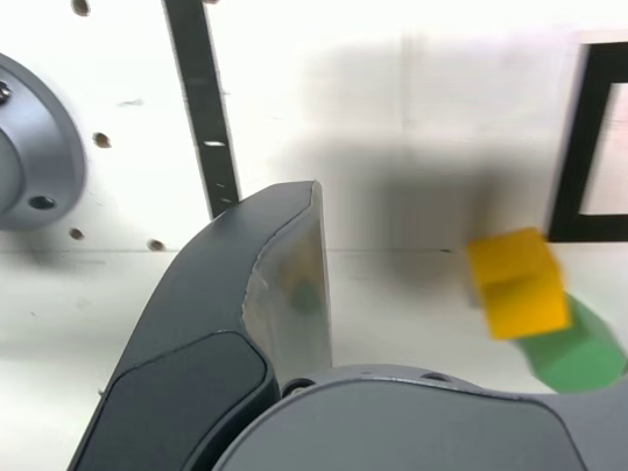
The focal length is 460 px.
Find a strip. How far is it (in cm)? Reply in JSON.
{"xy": [200, 100], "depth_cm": 23.1}
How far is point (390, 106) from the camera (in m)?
0.224
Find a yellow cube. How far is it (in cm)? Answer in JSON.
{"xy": [517, 286], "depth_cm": 23.1}
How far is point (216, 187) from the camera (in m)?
0.255
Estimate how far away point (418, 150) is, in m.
0.235
